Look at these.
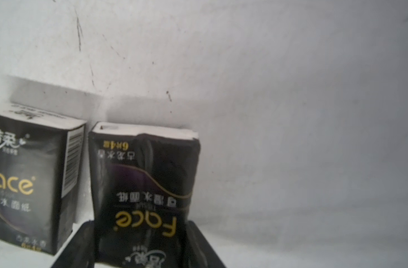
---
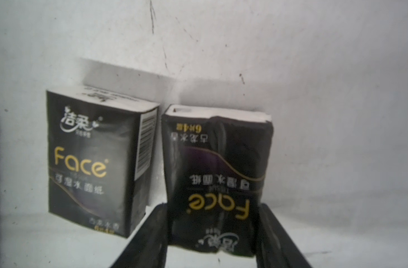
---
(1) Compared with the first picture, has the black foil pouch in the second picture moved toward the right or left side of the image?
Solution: Right
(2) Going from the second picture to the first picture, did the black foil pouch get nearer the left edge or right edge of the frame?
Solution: Left edge
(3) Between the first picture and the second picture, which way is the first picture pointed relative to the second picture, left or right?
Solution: Right
